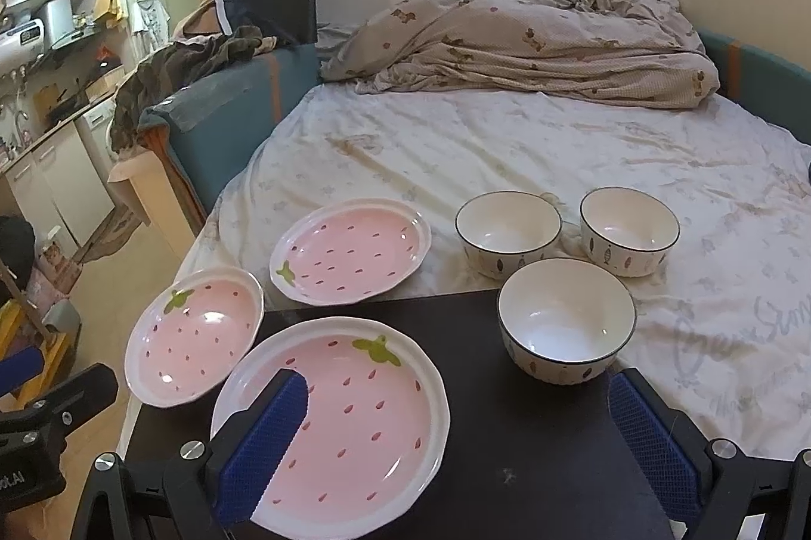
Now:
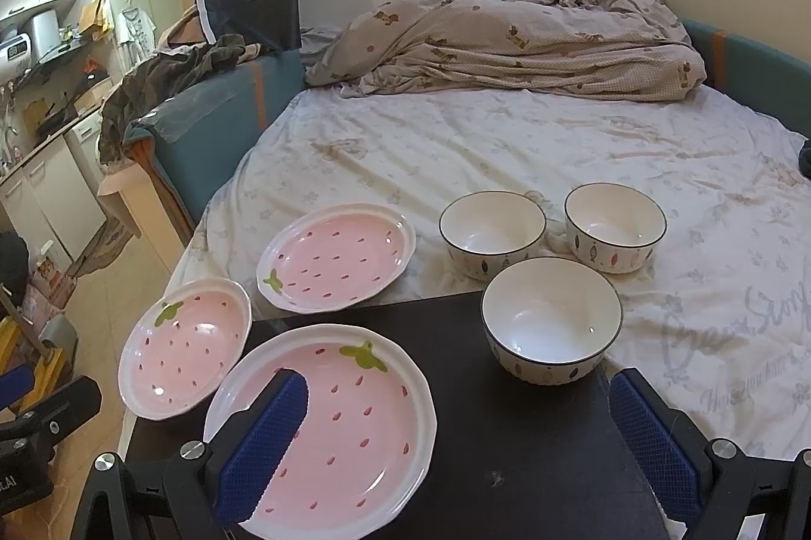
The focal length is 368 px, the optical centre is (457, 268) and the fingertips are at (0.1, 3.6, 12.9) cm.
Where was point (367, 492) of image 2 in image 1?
[377, 485]
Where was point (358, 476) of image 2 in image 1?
[369, 469]
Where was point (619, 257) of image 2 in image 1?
[632, 261]
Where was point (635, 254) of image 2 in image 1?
[648, 259]
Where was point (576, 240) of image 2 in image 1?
[590, 243]
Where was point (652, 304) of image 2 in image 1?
[664, 308]
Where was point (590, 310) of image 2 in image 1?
[604, 312]
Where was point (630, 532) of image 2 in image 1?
[641, 533]
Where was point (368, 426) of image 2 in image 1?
[380, 419]
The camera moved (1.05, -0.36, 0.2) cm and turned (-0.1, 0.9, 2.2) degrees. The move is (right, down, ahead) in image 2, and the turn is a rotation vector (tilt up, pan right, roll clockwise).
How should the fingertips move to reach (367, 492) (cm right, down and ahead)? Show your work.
Match in image 1: (377, 485)
Lens distortion: too large to triangulate
Depth by eye ≈ 22.1 cm
Right of the camera ≈ -6.5 cm
Down from the camera ≈ 16.0 cm
From the fingertips = (right, down, depth) − fingertips = (-6.5, 16.0, 22.1) − (0.1, 3.6, 12.9) = (-6.6, 12.4, 9.2) cm
Between the fingers? no
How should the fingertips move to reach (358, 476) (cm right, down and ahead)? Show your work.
Match in image 1: (369, 469)
Lens distortion: too large to triangulate
Depth by eye ≈ 23.2 cm
Right of the camera ≈ -7.3 cm
Down from the camera ≈ 15.3 cm
From the fingertips = (right, down, depth) − fingertips = (-7.3, 15.3, 23.2) − (0.1, 3.6, 12.9) = (-7.4, 11.7, 10.3) cm
Between the fingers? no
